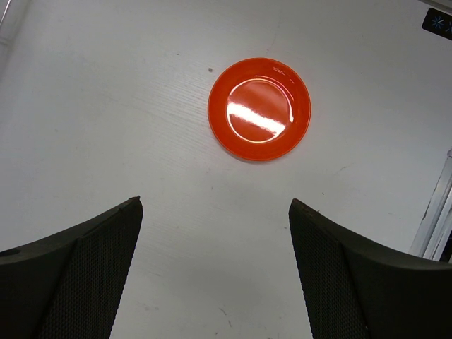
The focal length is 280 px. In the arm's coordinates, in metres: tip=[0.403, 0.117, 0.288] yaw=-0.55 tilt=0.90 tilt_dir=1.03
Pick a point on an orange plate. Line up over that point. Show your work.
Orange plate: pixel (259, 104)
Going straight down, the gripper lands at: (225, 187)
Error right in the image ≈ 0.051 m
Error up in the image ≈ 0.126 m
Image right, in the arm's axes = (cos(yaw), sin(yaw)) = (cos(-0.55), sin(-0.55)) = (0.853, -0.523)
Image up, in the arm's axes = (-sin(yaw), cos(yaw)) = (0.523, 0.853)
Move = error right * image right + error up * image up = 0.051 * (0.853, -0.523) + 0.126 * (0.523, 0.853) = (0.109, 0.081) m
Goal = tip + move = (0.403, 0.117) + (0.109, 0.081) = (0.512, 0.198) m
Length of the move = sqrt(0.109^2 + 0.081^2) = 0.136 m
Lined up before the move (within 0.02 m)? 0.136 >= 0.02, so no
